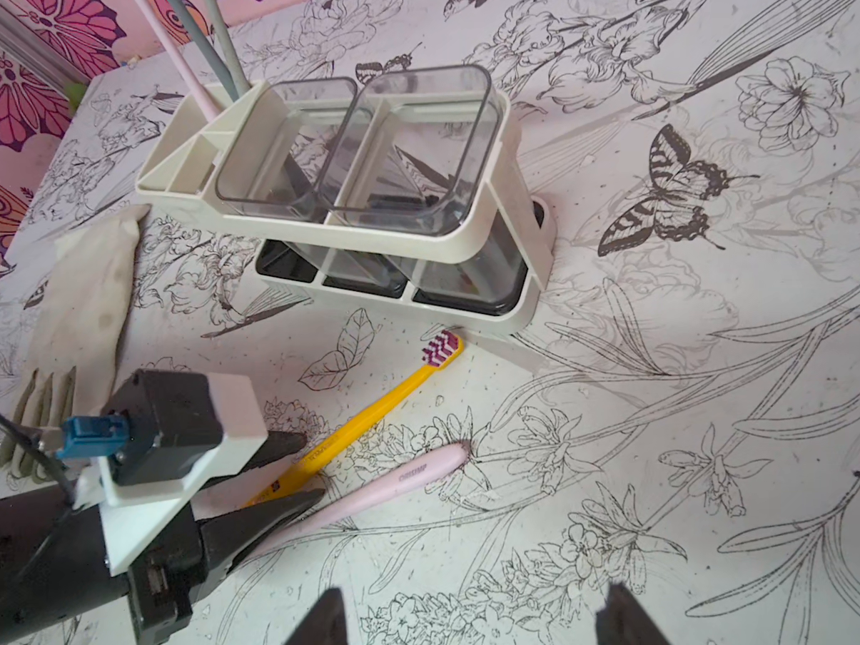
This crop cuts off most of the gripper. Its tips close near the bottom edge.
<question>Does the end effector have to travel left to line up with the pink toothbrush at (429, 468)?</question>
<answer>Yes.</answer>
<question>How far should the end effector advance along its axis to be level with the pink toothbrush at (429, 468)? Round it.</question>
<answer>6 inches more.</answer>
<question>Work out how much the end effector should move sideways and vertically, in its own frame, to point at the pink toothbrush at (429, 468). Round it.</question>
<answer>You'd move 1 inch left and 4 inches down.</answer>
